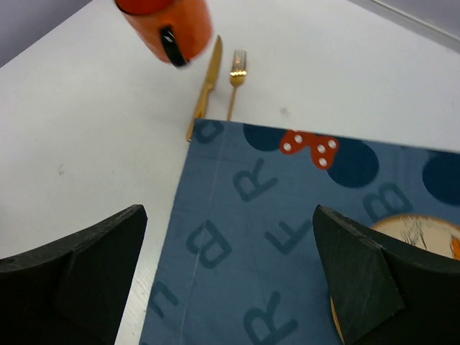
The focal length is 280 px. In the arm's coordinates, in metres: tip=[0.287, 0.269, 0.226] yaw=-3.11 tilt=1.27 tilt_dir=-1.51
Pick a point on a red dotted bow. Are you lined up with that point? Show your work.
Red dotted bow: at (323, 152)
Going straight down, the gripper lands at: (248, 259)
Offset right in the picture ≈ 0.109 m
Offset up in the picture ≈ 0.142 m
Picture right, in the arm's axes = (cos(yaw), sin(yaw)) = (cos(-3.11), sin(-3.11)) = (-1.000, -0.032)
Picture up, in the arm's axes = (-sin(yaw), cos(yaw)) = (0.032, -1.000)
Move = offset right × picture right + offset up × picture up = 0.109 × (-1.000, -0.032) + 0.142 × (0.032, -1.000) = (-0.104, -0.145) m
Target = tip + move = (0.287, 0.269) + (-0.104, -0.145) = (0.183, 0.124) m
Distance to move = √((-0.104)² + (-0.145)²) = 0.178 m
Lined up (within 0.02 m)? 0.178 ≥ 0.02, so no
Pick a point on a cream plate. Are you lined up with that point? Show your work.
Cream plate: at (424, 230)
Going straight down, the gripper lands at: (248, 259)
Offset right in the picture ≈ 0.209 m
Offset up in the picture ≈ 0.027 m
Picture right, in the arm's axes = (cos(yaw), sin(yaw)) = (cos(-3.11), sin(-3.11)) = (-1.000, -0.032)
Picture up, in the arm's axes = (-sin(yaw), cos(yaw)) = (0.032, -1.000)
Move = offset right × picture right + offset up × picture up = 0.209 × (-1.000, -0.032) + 0.027 × (0.032, -1.000) = (-0.208, -0.034) m
Target = tip + move = (0.287, 0.269) + (-0.208, -0.034) = (0.079, 0.235) m
Distance to move = √((-0.208)² + (-0.034)²) = 0.211 m
Lined up (within 0.02 m)? 0.211 ≥ 0.02, so no
